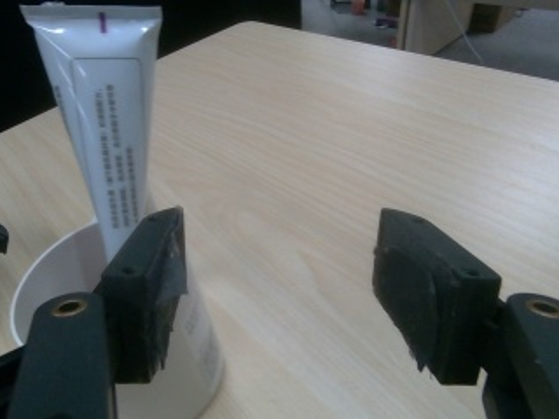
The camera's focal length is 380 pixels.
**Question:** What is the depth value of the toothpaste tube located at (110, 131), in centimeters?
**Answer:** 13.5 cm.

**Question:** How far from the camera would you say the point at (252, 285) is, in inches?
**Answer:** 10.4 in.

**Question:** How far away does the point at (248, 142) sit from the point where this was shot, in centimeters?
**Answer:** 39.3 cm.

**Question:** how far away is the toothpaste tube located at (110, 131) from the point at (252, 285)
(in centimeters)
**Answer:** 16.0 cm.

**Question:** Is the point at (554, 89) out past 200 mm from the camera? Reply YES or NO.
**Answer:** YES.

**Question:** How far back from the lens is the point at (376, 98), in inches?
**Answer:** 17.0 in.

